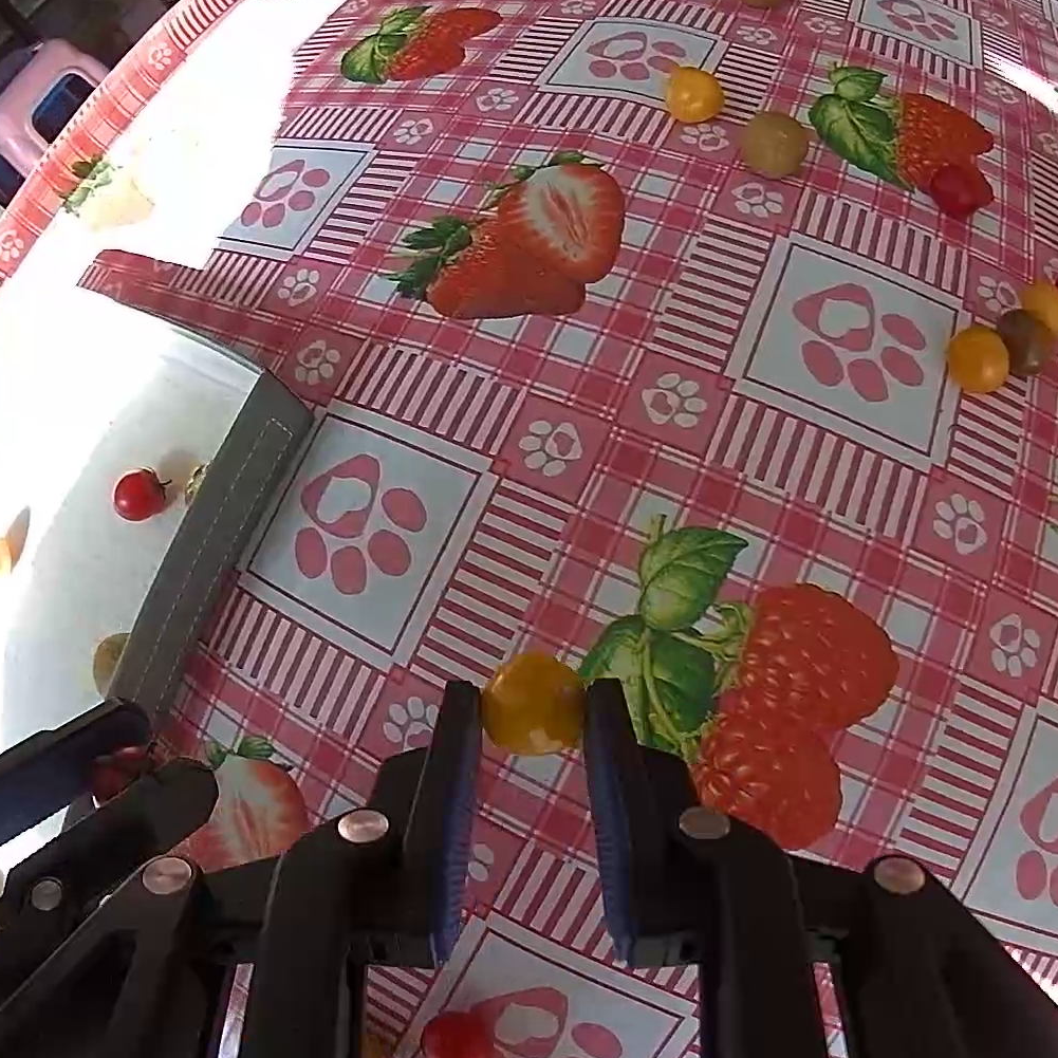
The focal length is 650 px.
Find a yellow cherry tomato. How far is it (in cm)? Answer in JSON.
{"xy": [532, 703], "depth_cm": 11.5}
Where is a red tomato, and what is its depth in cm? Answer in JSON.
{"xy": [456, 1041], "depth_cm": 14.3}
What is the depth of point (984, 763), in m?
0.14
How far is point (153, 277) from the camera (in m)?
0.26
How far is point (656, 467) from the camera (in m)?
0.19
